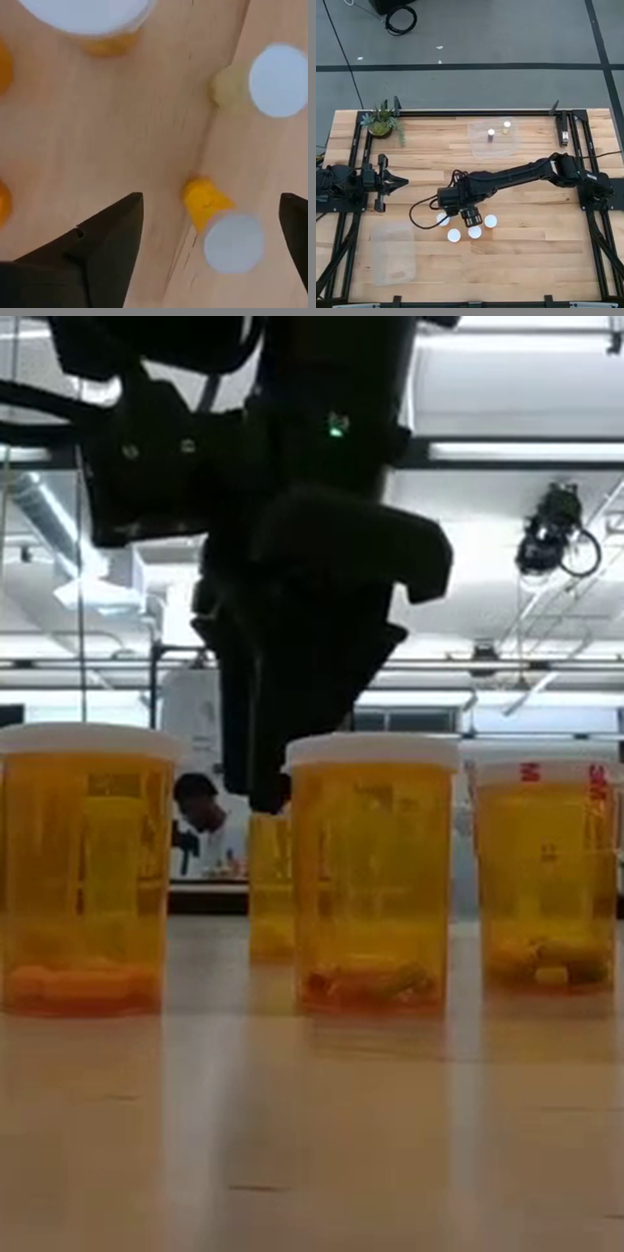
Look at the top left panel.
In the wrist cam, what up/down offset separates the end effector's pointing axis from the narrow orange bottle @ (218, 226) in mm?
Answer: down: 8 mm
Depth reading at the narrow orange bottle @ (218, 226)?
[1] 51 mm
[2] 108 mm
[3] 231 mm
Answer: 2
